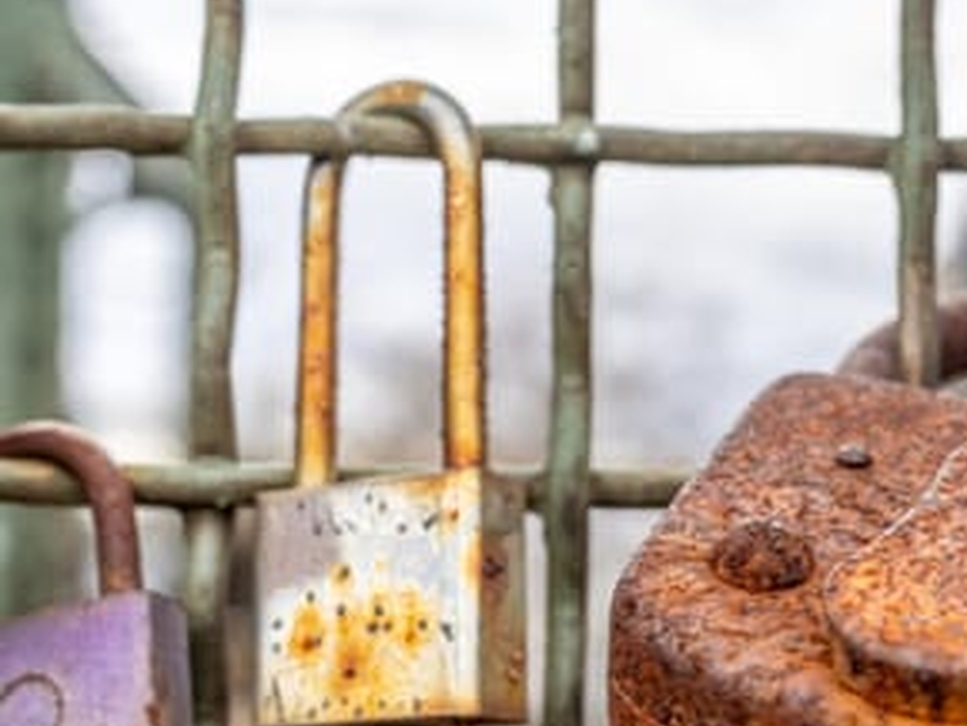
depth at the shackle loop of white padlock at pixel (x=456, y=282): 40.2 centimeters
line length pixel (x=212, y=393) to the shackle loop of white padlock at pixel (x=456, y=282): 3.4 centimeters
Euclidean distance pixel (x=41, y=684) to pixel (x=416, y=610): 4.4 centimeters
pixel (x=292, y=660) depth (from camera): 38.2 centimeters
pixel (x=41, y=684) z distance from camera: 38.3 centimeters
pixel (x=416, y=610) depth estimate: 37.9 centimeters
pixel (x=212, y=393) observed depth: 41.0 centimeters
